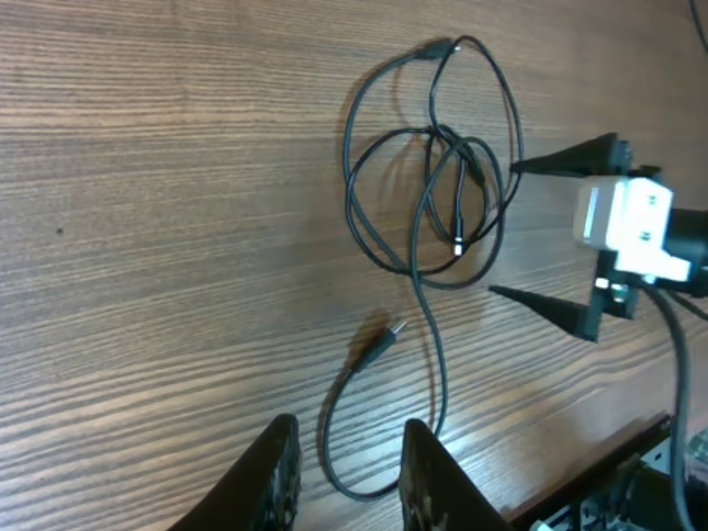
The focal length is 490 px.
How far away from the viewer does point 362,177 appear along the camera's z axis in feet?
1.09

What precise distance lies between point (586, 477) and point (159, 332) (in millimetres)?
470

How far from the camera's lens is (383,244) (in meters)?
0.34

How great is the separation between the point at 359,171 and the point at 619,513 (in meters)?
0.45

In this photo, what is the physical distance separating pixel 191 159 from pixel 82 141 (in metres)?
0.05

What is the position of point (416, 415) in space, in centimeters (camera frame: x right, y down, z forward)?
(4.8, 11.5, 37.5)

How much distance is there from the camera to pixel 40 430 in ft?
0.78

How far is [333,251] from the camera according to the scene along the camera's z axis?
1.059 ft

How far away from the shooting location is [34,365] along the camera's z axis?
9.22 inches

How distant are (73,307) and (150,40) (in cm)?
14.2

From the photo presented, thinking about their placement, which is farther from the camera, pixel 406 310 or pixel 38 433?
pixel 406 310

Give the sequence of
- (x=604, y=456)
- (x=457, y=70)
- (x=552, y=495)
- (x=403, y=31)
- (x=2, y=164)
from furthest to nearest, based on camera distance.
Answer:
(x=604, y=456) > (x=552, y=495) > (x=457, y=70) > (x=403, y=31) > (x=2, y=164)

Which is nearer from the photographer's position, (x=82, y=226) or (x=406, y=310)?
(x=82, y=226)

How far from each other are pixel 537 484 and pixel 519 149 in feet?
1.04

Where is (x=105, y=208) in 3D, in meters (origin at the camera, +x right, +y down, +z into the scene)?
(-0.125, -0.029, 0.247)

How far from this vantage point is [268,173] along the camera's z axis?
0.29 metres

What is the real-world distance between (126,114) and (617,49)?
0.48 m

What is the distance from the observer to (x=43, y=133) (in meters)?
0.23

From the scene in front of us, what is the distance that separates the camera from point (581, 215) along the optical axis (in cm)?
27.3

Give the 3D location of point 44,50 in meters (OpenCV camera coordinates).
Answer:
(-0.145, -0.100, 0.228)

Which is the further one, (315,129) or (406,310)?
(406,310)

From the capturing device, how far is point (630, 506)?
19.64 inches

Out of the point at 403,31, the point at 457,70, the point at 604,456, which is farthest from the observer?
the point at 604,456
